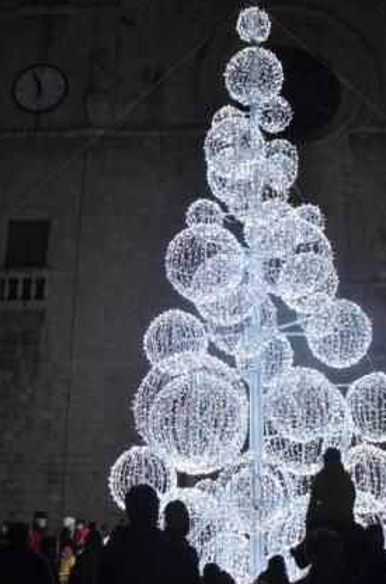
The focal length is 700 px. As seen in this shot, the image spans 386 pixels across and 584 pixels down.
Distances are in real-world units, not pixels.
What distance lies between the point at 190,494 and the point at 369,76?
37.9 ft

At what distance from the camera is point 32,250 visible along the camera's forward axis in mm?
14925

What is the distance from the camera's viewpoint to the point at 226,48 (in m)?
15.7

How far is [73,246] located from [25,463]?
14.6 ft

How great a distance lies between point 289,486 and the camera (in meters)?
7.67

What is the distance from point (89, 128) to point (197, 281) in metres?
9.23

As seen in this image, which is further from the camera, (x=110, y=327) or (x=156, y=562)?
(x=110, y=327)

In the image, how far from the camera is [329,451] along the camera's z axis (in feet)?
16.7

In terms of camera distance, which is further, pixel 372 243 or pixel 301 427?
pixel 372 243

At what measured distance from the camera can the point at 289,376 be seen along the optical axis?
7.07m

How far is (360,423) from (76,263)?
320 inches

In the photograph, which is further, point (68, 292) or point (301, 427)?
point (68, 292)

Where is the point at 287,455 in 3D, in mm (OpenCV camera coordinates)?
(1214, 2107, 9018)

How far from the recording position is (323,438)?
8.13 metres

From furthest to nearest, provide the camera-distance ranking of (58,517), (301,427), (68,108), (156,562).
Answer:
(68,108) > (58,517) > (301,427) > (156,562)

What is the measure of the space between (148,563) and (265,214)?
485 cm

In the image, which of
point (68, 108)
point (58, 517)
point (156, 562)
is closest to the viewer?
point (156, 562)

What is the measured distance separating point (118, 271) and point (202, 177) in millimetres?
2686

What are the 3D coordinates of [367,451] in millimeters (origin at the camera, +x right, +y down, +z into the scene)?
(1921, 1759, 7680)

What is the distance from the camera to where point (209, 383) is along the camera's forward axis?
6616 millimetres

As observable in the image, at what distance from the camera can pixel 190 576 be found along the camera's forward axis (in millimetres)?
3361

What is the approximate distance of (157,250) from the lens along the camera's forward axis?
47.5ft

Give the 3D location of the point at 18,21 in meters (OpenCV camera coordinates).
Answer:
(-4.15, -6.45, 16.84)
